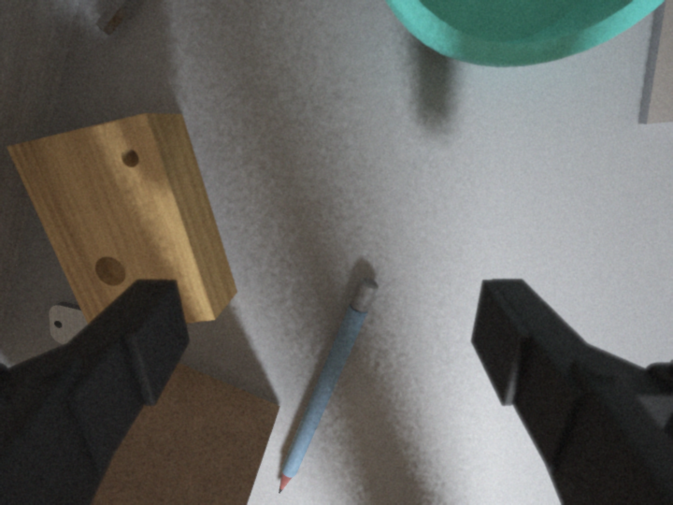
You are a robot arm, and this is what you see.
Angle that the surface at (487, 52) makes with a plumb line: 90°
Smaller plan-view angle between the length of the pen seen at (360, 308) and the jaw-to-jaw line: 70°
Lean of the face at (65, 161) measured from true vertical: 90°
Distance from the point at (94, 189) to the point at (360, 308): 11 cm
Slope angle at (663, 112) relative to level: 0°
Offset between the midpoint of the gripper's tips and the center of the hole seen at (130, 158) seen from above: 8 cm
